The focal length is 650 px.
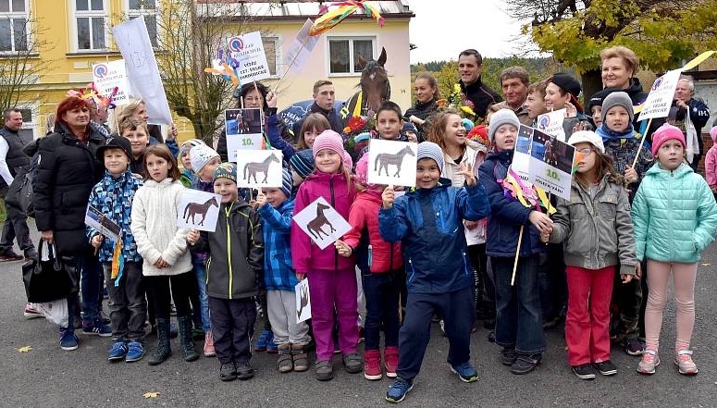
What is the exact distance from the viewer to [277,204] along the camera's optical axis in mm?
5245

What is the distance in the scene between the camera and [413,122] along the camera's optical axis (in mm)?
6513

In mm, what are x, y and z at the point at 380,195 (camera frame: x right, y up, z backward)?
(167, 63, -4922)

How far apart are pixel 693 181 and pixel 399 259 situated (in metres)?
2.16

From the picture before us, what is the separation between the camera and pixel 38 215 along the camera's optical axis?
5.65 metres

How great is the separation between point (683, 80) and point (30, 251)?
29.3 feet

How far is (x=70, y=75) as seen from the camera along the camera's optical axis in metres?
23.3

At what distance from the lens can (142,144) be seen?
20.1 feet

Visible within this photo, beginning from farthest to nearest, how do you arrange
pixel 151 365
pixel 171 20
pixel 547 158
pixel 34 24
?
pixel 34 24 > pixel 171 20 > pixel 151 365 > pixel 547 158

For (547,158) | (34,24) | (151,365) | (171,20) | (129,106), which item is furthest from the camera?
(34,24)

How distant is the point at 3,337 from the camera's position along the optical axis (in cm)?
633

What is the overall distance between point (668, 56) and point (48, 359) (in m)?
11.5

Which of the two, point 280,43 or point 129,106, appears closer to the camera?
point 129,106

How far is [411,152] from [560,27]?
10.00 meters

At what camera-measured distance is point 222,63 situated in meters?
6.46

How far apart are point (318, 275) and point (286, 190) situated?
78cm

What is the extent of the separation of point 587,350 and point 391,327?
1.43 metres

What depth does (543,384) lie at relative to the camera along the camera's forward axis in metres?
4.65

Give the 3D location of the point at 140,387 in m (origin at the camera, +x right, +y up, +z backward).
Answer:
(-1.63, -1.36, -4.88)

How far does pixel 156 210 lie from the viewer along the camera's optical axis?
5.31 meters

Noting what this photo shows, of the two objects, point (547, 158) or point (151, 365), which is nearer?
point (547, 158)

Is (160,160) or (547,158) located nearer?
(547,158)

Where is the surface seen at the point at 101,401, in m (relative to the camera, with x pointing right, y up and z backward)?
(-1.83, -1.41, -4.65)
